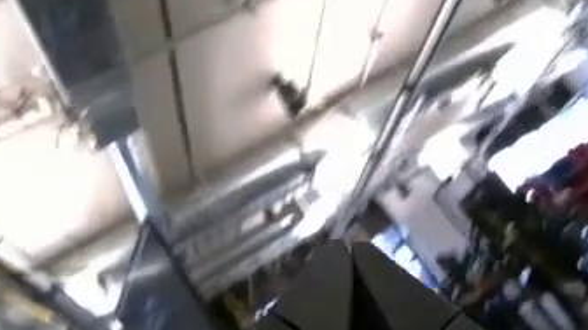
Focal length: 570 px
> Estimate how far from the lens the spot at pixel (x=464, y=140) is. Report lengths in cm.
Somewhere near 464.0 cm.
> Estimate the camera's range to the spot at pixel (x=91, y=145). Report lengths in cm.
Depth: 278.2 cm.
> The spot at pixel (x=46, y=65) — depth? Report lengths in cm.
Roughly 220.6 cm from the viewpoint.
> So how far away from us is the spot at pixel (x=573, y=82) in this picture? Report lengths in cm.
Roughly 405.5 cm.
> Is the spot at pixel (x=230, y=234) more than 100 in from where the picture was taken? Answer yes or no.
Yes.
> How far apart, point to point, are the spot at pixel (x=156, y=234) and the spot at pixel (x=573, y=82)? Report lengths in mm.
Roughly 3785 mm in a straight line.
